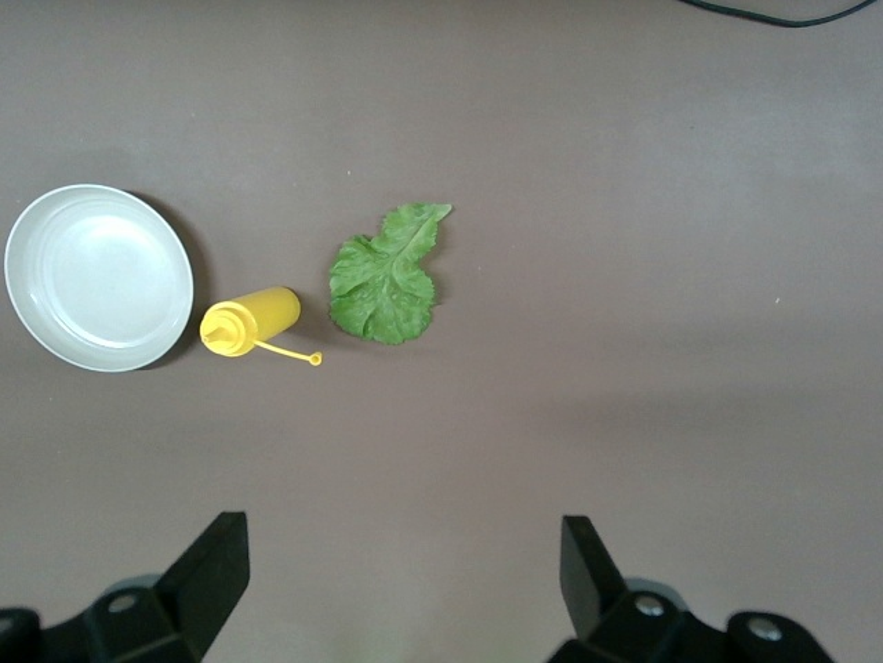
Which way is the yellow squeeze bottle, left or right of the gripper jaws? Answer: left
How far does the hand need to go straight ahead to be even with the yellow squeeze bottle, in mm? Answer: 285 millimetres
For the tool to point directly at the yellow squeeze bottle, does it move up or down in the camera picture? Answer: up
